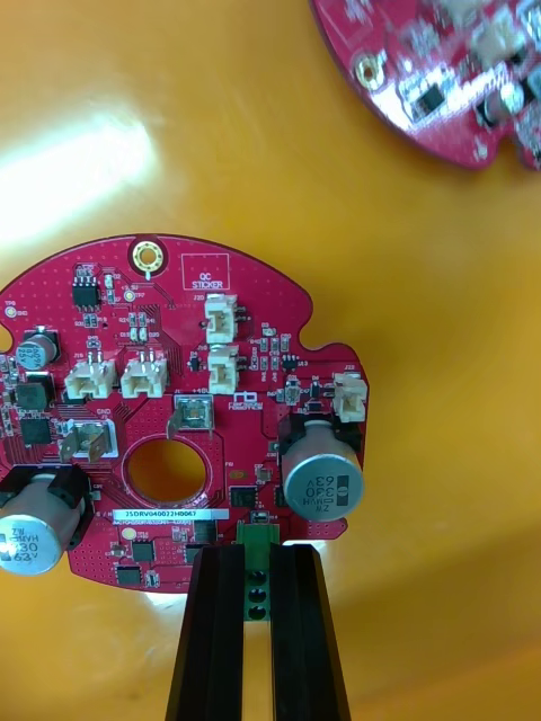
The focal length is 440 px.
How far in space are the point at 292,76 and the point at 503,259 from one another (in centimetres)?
7.2

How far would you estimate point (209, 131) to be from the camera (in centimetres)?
10.7

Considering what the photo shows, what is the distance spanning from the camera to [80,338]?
0.094 metres

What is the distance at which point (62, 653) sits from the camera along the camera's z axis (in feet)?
0.451

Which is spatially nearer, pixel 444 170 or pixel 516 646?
pixel 444 170

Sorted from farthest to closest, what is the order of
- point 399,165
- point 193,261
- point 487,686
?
point 487,686 > point 399,165 > point 193,261

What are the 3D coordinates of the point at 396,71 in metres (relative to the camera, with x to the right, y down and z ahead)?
(0.029, -0.059, 0.093)

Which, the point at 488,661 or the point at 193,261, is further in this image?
the point at 488,661

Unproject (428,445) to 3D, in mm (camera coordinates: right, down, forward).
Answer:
(49, 28, 129)

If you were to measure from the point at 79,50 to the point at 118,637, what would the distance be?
0.163 metres

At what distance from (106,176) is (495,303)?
0.352 feet

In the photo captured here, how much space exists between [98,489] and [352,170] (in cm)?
10.0

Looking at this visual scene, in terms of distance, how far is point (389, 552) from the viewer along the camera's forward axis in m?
0.137

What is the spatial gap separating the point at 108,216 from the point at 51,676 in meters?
0.143

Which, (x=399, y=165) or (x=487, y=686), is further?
(x=487, y=686)

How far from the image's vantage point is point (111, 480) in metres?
0.104

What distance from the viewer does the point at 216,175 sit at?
10.9 cm

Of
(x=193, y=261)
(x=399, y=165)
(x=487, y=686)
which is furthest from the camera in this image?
(x=487, y=686)

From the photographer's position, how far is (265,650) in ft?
0.461

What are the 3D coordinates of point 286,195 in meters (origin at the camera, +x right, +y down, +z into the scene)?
(0.007, -0.039, 0.111)

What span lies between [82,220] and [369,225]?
0.072 metres

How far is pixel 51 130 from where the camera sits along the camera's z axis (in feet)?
0.342

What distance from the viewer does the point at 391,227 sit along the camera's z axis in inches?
4.51
